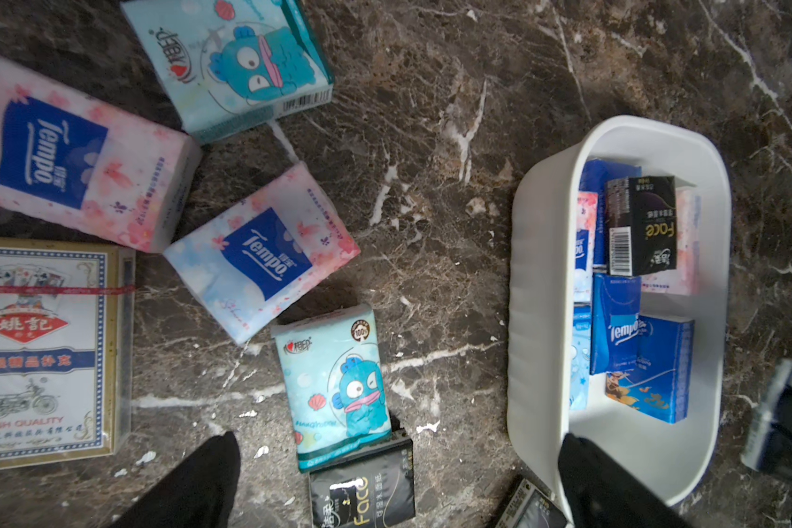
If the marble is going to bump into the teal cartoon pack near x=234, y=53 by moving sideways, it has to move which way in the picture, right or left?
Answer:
left
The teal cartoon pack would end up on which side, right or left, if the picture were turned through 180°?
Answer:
right
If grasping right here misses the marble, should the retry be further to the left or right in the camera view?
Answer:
right
